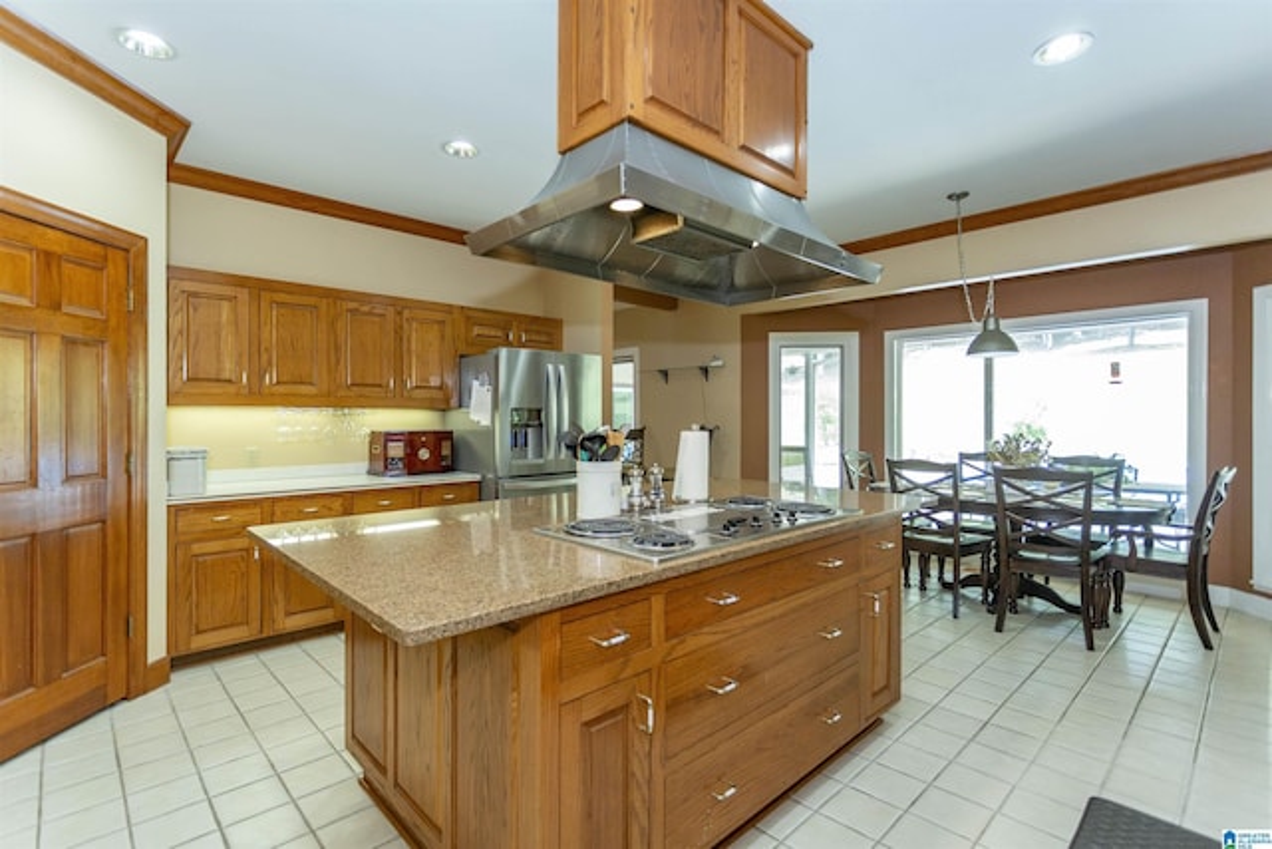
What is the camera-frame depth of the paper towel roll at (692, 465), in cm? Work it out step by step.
Opposite edges: (693, 427), (690, 502)
Actual size across the view ≈ 31.8 cm
Size in the image = √((693 - 690)² + (502 - 427)²) = 75 px
Focal length ≈ 590 px
Depth = focal length · actual size / size in the image = 590 · 31.8 / 75 = 250.2 cm
